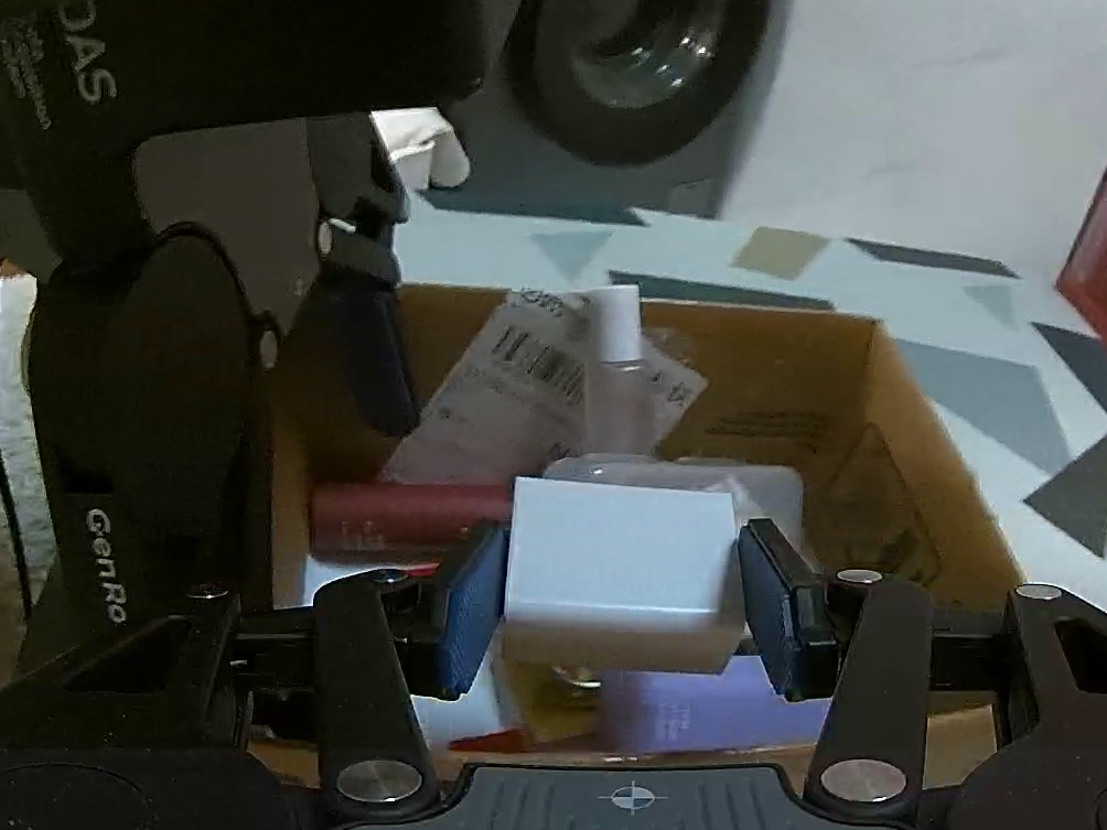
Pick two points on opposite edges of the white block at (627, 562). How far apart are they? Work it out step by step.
Actual size ≈ 2.9 cm
Edges: (620, 668), (633, 488)
Size in pixels = √((633 - 620)² + (668 - 488)²) = 180 px
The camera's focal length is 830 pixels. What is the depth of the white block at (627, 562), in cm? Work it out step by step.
Distance from the camera = focal length × actual size / size in pixels = 830 × 2.9 / 180 = 13.4 cm
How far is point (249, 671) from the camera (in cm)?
8.1
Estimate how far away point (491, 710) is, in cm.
23.0
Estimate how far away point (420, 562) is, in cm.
27.1
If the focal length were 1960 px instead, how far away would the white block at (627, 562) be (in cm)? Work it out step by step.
Distance from the camera = focal length × actual size / size in pixels = 1960 × 2.9 / 180 = 31.6 cm
